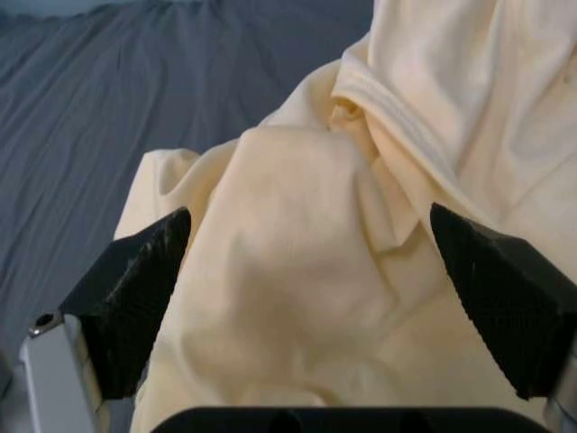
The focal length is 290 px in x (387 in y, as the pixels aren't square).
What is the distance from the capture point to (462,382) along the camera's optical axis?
14.3cm

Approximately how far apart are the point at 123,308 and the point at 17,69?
78.0 centimetres

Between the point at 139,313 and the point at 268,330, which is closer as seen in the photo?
the point at 139,313

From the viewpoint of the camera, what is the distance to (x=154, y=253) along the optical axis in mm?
94

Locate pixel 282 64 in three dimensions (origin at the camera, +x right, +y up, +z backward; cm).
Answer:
(-0.3, 12.7, -32.8)

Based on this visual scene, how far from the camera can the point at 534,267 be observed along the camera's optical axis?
0.265 ft

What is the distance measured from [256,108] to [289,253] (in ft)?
0.63

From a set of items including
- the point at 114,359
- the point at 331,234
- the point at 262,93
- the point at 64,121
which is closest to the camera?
the point at 114,359

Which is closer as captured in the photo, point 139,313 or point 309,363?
point 139,313

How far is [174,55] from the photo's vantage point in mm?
427

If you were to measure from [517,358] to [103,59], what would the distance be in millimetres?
614

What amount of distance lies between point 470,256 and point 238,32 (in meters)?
0.38

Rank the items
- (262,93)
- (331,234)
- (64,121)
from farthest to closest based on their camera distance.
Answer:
1. (64,121)
2. (262,93)
3. (331,234)

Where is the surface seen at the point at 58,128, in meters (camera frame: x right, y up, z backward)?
(-0.357, 0.103, -0.457)

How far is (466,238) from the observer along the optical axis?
0.329 feet

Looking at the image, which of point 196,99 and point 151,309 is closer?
point 151,309

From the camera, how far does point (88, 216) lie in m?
0.35

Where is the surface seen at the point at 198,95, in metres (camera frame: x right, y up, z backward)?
(-0.107, 0.112, -0.361)

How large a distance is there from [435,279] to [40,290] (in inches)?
16.07

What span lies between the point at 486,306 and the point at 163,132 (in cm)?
36.0

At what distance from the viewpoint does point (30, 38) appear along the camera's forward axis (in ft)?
2.23

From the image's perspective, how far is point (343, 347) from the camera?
0.516ft

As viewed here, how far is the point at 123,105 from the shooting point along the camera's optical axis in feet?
1.38
